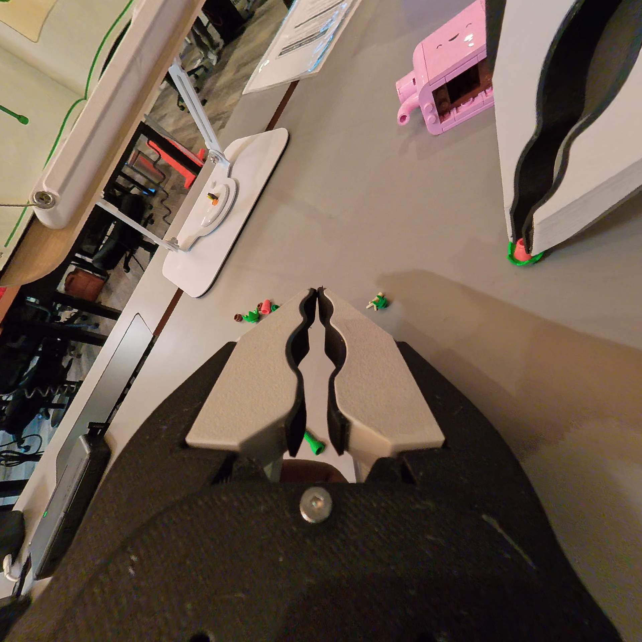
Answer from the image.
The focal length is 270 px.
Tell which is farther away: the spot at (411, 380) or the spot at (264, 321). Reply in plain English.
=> The more distant is the spot at (264, 321).
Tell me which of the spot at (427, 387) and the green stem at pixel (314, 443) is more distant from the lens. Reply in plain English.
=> The green stem at pixel (314, 443) is the farther one.
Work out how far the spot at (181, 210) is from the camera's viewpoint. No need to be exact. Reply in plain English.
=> It's roughly 447mm from the lens.
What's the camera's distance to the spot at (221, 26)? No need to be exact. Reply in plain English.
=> Approximately 3479mm.
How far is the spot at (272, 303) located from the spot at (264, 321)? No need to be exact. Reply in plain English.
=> They're about 124mm apart.
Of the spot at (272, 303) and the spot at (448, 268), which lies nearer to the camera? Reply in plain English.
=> The spot at (448, 268) is closer to the camera.
